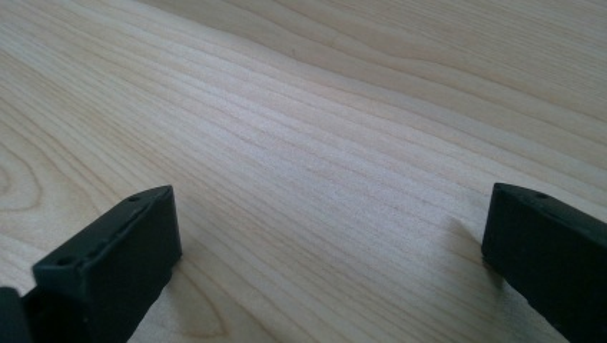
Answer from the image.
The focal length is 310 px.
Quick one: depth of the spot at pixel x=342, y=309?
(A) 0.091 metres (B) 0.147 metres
A
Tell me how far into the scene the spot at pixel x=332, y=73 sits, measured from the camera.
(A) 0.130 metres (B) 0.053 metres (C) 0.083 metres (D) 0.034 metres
A
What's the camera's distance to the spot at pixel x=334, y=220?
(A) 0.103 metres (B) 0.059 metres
A
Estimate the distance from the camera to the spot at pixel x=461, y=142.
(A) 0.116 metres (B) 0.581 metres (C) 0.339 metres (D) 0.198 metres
A
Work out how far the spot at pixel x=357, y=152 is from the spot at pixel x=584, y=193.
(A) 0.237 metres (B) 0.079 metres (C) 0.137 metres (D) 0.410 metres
B
